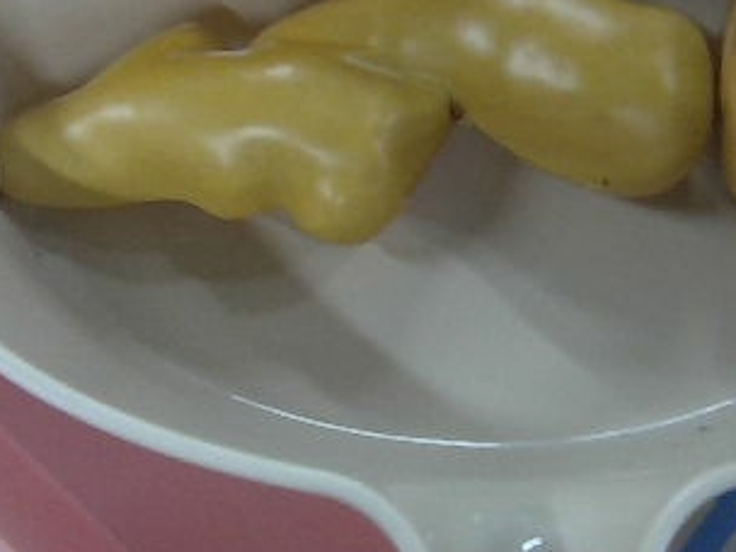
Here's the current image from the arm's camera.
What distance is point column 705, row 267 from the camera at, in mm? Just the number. 197
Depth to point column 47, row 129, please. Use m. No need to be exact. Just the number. 0.19
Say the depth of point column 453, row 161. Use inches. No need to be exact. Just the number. 8
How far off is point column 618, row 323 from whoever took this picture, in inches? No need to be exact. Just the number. 8
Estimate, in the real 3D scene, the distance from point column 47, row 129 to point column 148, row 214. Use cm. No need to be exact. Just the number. 2
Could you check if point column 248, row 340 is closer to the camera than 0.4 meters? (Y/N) Y.
